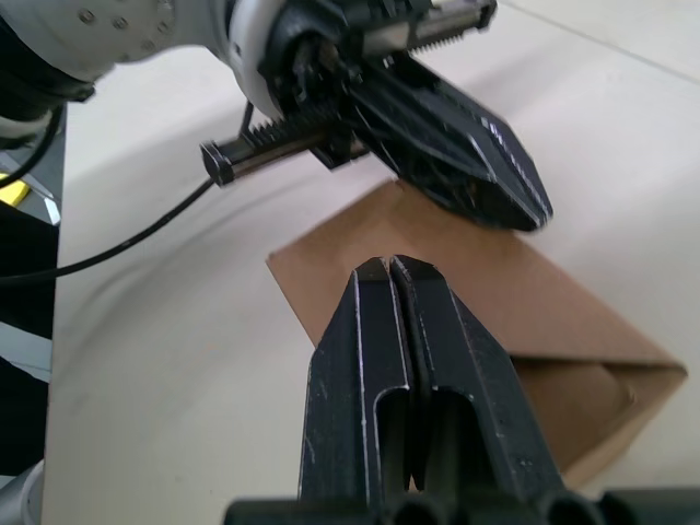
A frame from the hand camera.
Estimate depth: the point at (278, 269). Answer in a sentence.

The point at (278, 269) is at a depth of 13.5 cm.

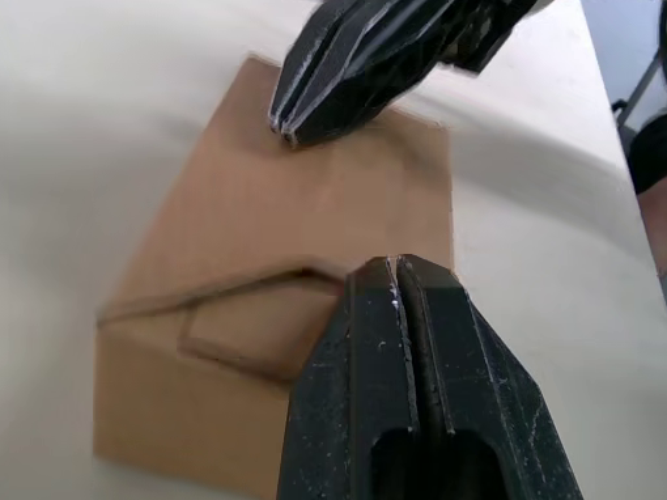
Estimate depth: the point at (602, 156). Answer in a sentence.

The point at (602, 156) is at a depth of 36.1 cm.

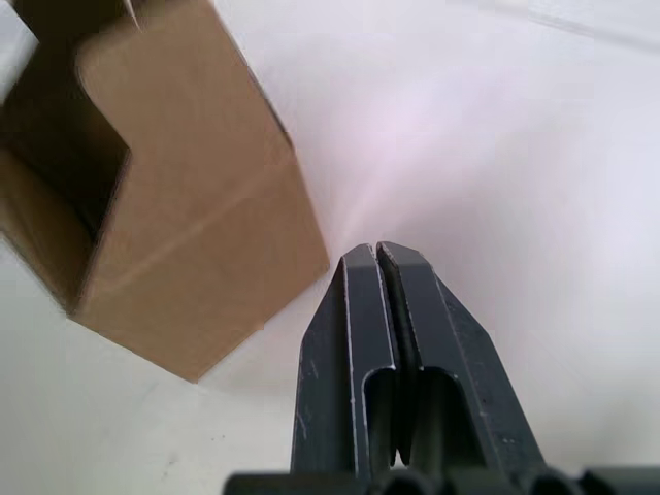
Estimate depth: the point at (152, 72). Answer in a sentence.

The point at (152, 72) is at a depth of 7.8 cm.

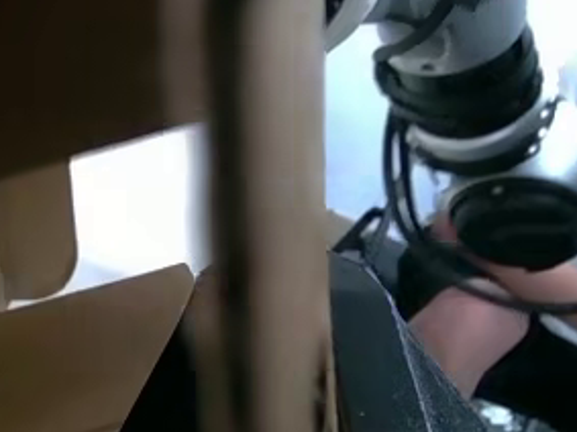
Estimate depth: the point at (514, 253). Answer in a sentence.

The point at (514, 253) is at a depth of 38.2 cm.

